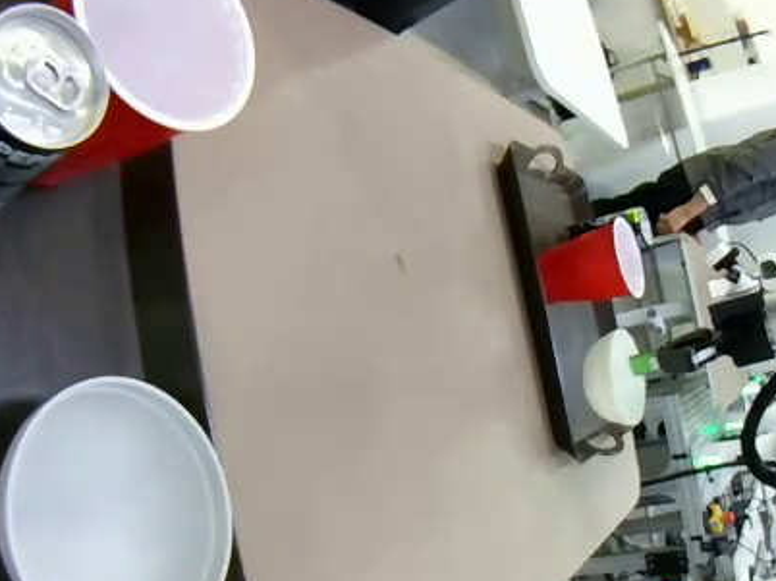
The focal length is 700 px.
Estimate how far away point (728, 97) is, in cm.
367.5
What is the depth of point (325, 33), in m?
0.55
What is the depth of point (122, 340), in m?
0.33
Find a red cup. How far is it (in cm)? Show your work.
Position in the image: (591, 269)
Opposite edges: (585, 234), (596, 299)
Apparent size = sqrt((596 - 585)^2 + (299 - 234)^2) = 66 px
Real size: about 7.9 cm
Depth = focal length * real size / apparent size = 700 * 7.9 / 66 = 83.8 cm
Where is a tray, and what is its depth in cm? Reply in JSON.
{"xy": [62, 290], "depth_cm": 29.8}
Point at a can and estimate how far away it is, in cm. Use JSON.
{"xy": [24, 95], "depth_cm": 18.5}
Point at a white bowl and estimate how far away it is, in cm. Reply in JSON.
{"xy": [114, 520], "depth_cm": 29.4}
